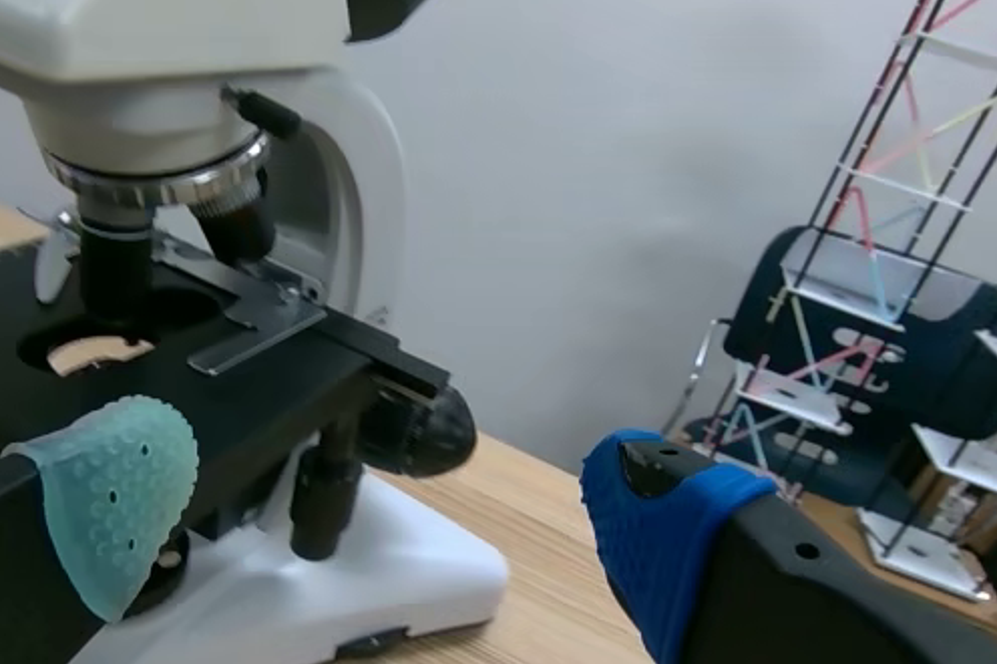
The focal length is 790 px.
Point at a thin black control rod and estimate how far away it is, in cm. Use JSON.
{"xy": [318, 506], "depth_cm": 33.5}
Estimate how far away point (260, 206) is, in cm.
28.2
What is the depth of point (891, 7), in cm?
110.5
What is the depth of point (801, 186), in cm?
124.4
